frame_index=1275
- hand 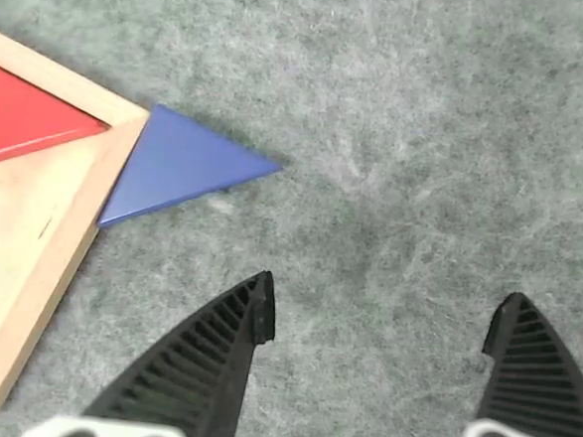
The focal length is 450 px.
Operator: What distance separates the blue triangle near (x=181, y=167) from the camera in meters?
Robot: 0.162
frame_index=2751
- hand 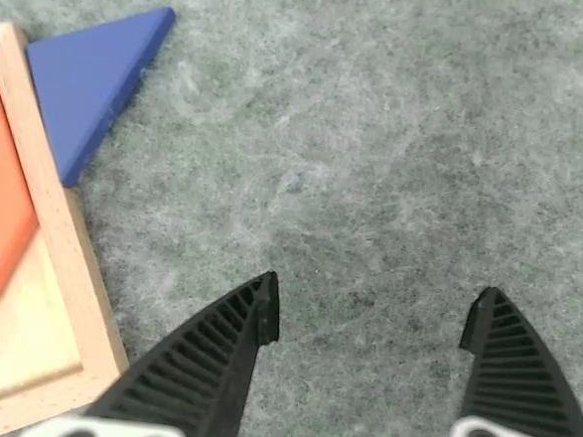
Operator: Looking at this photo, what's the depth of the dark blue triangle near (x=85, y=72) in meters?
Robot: 0.148
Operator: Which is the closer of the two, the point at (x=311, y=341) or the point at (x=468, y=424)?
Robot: point at (x=468, y=424)
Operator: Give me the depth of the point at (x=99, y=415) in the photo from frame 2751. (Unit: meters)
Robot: 0.081
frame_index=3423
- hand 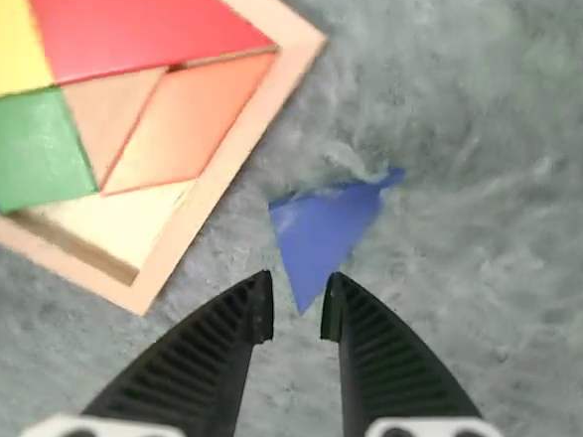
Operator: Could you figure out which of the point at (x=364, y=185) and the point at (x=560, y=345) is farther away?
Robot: point at (x=560, y=345)
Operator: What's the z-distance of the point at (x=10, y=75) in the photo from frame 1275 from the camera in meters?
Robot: 0.161
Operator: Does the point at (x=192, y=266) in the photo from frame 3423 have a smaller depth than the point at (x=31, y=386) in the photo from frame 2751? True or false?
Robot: False
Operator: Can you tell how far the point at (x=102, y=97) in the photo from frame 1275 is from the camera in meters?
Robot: 0.163
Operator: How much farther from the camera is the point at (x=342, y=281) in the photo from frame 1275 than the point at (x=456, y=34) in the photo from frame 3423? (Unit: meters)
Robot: 0.025
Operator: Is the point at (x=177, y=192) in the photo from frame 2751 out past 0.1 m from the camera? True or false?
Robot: True
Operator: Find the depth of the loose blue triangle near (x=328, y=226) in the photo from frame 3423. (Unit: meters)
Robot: 0.168
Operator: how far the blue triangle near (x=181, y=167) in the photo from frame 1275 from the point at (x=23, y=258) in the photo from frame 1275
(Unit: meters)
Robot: 0.065
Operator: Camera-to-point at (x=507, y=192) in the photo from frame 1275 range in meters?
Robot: 0.173
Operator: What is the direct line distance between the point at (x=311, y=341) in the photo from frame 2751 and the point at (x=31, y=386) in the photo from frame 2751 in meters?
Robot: 0.090
